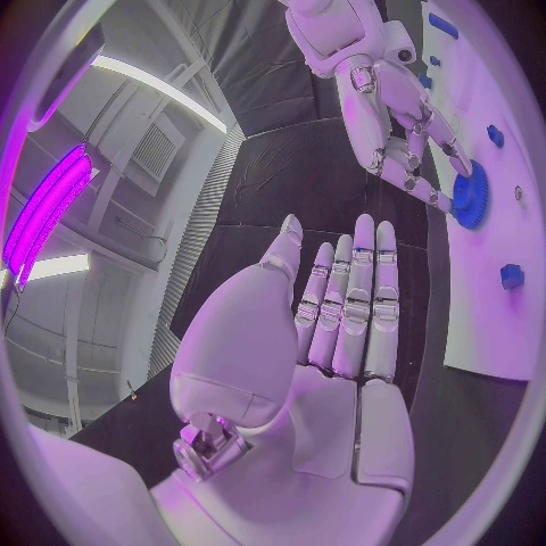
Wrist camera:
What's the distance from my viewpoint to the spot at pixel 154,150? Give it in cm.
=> approximately 141.3cm
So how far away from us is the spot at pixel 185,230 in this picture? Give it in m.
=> approximately 1.423m
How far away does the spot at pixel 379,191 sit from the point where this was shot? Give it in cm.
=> approximately 65.6cm
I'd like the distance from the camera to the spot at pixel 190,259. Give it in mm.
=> approximately 1259mm
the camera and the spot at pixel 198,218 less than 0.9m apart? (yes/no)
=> no
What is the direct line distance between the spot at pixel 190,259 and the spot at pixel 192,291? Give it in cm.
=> approximately 35.8cm
